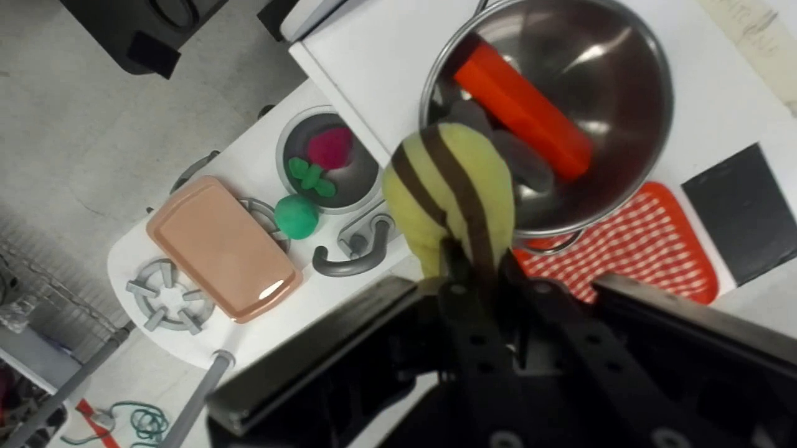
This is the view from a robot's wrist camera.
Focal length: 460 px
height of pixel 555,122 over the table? about 30 millimeters
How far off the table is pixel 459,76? about 29 millimeters
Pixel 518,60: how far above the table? about 25 millimeters
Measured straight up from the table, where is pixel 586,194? about 40 millimeters
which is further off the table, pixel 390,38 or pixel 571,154 pixel 571,154
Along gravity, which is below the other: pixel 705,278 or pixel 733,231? pixel 733,231
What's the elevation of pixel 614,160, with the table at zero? about 38 millimeters
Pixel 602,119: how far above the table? about 33 millimeters
